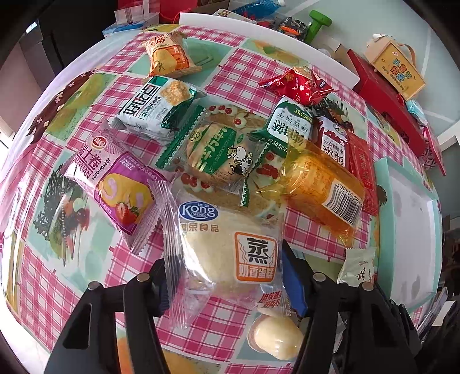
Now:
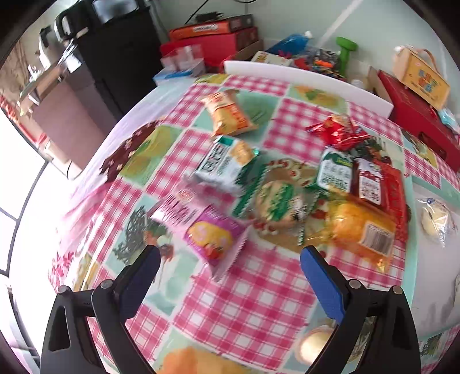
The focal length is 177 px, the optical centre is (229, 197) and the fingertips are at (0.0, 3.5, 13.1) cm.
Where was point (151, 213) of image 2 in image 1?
[64, 169]
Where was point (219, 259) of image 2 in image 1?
[136, 224]
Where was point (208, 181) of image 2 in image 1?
[130, 127]
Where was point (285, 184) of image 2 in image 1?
[225, 128]
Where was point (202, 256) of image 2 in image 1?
[114, 220]
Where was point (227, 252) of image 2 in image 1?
[146, 214]
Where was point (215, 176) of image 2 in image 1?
[137, 119]
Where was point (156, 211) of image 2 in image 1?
[69, 166]
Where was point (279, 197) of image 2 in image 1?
[216, 143]
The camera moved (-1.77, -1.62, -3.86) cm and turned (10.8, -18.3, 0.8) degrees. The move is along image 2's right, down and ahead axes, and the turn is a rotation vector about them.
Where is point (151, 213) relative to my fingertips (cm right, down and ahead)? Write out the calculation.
In image 1: (64, 169)
Lens distortion: too large to triangulate
Depth: about 18.7 cm
Right of the camera: about -8.9 cm
Down from the camera: about 1.7 cm
Offset = (right, down, depth) - fingertips = (-8.9, 1.7, 18.7) - (0.0, 3.5, 13.1) = (-8.9, -1.8, 5.6) cm
If I closed now, would that point be between the fingertips? no
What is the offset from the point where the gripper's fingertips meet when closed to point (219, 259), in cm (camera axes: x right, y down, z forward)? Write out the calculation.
In image 1: (136, 224)
Lens distortion: too large to triangulate
Depth: about 15.4 cm
Right of the camera: about -0.9 cm
Down from the camera: about 5.6 cm
Offset = (right, down, depth) - fingertips = (-0.9, 5.6, 15.4) - (0.0, 3.5, 13.1) = (-0.9, 2.1, 2.3) cm
If I closed now, would that point be between the fingertips? no
